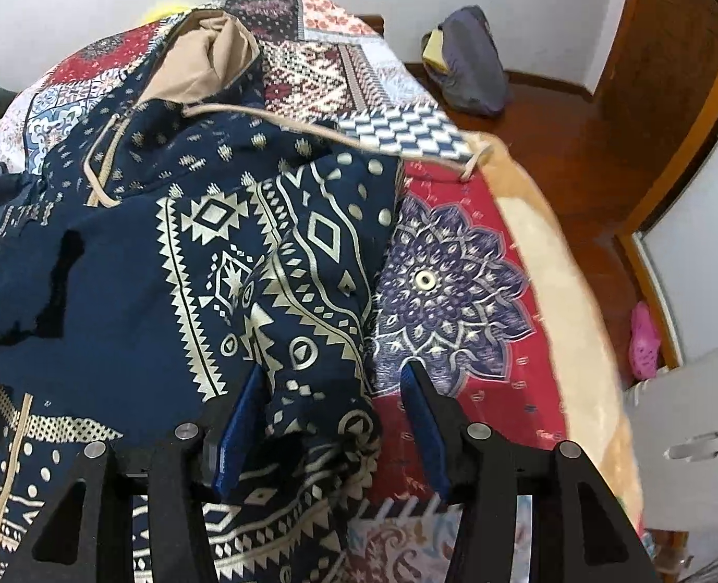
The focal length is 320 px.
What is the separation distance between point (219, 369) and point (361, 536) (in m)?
0.10

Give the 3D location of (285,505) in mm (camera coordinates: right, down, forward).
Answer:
(-27, 84, 103)

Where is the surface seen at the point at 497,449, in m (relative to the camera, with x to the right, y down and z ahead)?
(0.036, 0.040, 0.069)

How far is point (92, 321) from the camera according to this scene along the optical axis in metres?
0.15

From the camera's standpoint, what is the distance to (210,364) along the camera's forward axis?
0.14 meters

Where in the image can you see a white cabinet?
[698, 446]

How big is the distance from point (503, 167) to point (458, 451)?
0.23m

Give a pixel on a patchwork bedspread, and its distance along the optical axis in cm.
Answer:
(448, 289), 15.5 cm

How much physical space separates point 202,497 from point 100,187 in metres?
0.23

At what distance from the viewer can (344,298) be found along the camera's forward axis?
13.6 cm

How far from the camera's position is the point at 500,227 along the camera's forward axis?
0.18 metres

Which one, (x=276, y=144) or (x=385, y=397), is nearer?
(x=385, y=397)

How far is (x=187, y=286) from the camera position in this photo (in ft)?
0.52

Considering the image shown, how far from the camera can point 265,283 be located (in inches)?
5.09

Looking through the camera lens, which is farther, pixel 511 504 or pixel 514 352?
pixel 514 352

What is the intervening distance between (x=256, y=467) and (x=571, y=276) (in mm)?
215

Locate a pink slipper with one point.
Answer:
(647, 339)

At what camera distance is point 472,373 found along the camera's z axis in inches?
5.27

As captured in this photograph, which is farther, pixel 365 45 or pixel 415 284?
pixel 365 45

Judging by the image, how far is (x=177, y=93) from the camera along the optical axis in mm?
234

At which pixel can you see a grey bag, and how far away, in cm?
[472, 62], 94.7 cm

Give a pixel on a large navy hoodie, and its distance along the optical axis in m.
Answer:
(214, 258), 0.164 m
